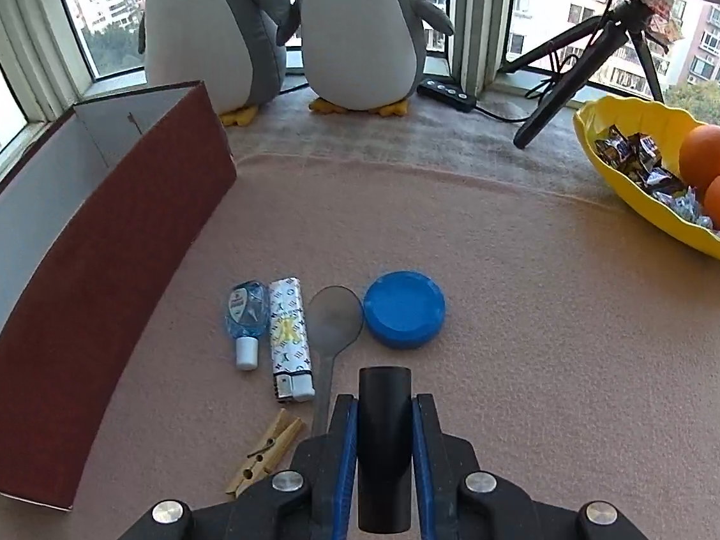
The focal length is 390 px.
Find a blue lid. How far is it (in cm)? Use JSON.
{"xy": [405, 306], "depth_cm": 23.5}
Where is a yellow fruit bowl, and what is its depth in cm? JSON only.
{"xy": [667, 125], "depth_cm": 31.7}
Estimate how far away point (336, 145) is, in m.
0.35
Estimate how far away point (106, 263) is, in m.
0.20
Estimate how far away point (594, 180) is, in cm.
31.9
